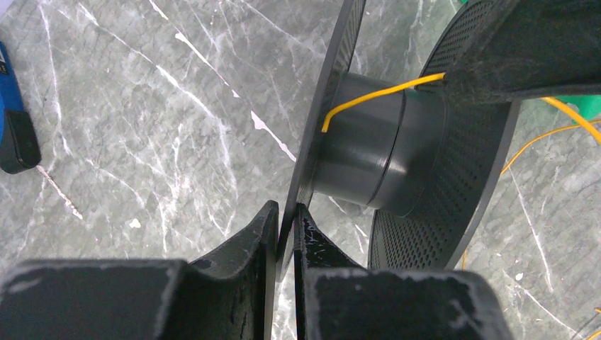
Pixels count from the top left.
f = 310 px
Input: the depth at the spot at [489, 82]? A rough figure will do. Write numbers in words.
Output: Nine centimetres
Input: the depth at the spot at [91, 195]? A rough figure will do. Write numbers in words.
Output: Thirty-four centimetres
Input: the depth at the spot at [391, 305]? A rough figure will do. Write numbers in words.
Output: Three centimetres
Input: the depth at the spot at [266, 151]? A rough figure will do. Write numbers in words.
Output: Thirty-one centimetres
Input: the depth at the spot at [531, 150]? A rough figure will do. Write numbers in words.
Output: Twenty-eight centimetres
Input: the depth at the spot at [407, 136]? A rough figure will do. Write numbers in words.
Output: Seventeen centimetres
